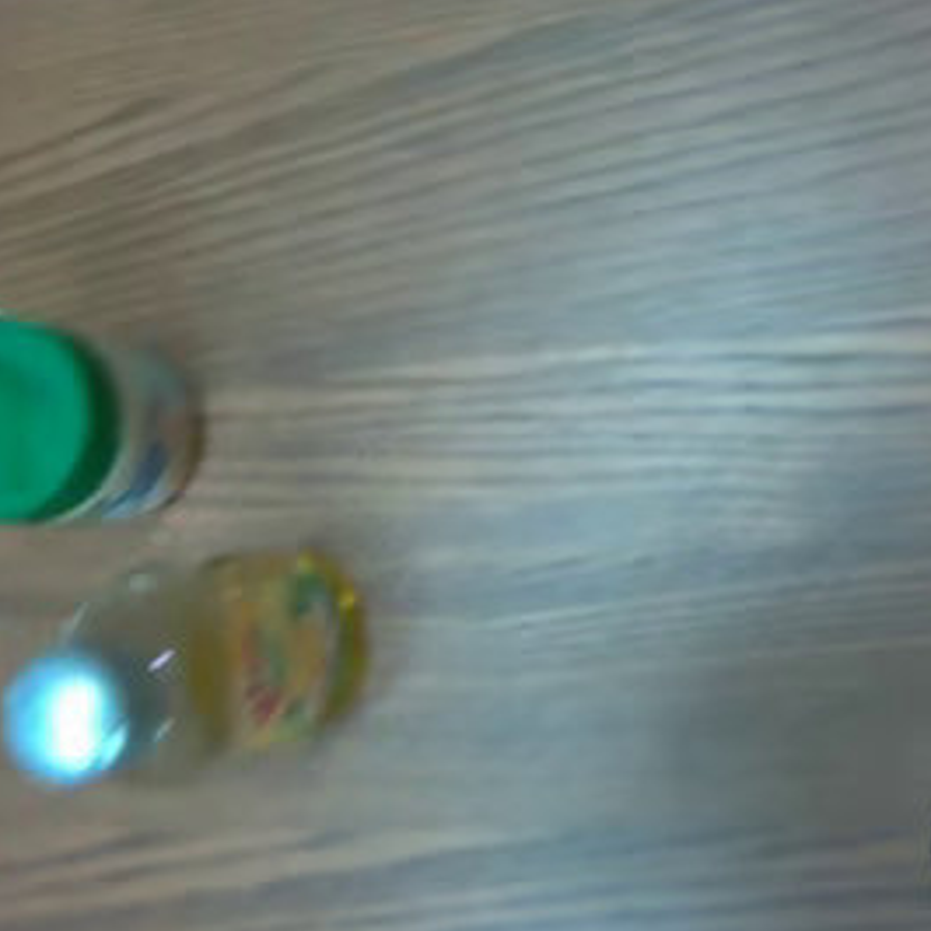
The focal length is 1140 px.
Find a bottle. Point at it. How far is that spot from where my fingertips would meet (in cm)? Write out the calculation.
Where the fingertips would meet: at (396, 803), depth ≈ 9.5 cm
Bottle: at (194, 673), depth ≈ 28.6 cm
Ahead = object depth - fingertip depth = 28.6 - 9.5 = 19.1 cm
Right of the fingertips ≈ -5.1 cm
Down from the fingertips ≈ 3.7 cm
Straight-line distance = √(ahead² + right² + down²) = √(19.1² + (-5.1)² + 3.7²) = 20.1 cm
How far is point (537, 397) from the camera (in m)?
0.40
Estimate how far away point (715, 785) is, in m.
0.37
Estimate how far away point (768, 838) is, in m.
0.36
